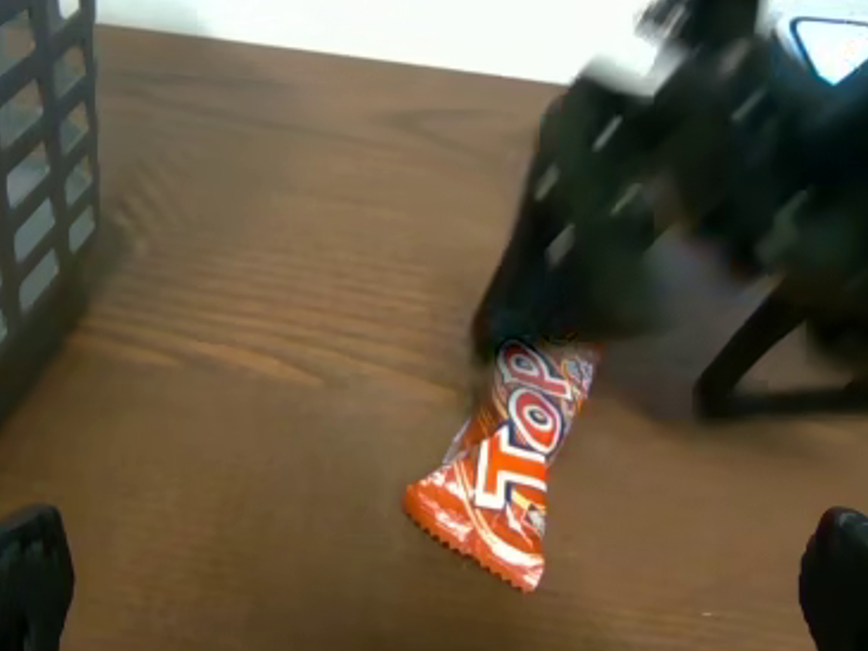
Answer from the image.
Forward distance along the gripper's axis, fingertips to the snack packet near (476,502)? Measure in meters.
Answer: 0.136 m
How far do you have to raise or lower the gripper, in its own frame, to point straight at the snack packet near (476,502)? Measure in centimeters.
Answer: 11.6 cm down
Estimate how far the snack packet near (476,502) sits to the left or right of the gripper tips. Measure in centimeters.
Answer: 1.6 cm right
